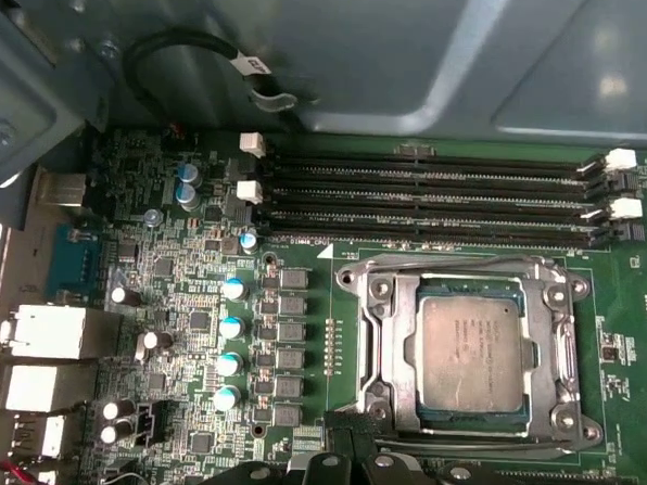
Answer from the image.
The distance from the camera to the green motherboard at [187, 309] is 17.1 cm.
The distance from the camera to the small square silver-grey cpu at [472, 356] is 16.1 cm.
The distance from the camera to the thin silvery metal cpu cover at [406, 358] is 16.2 cm.
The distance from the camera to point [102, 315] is 15.4 cm.
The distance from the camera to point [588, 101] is 16.1 cm.
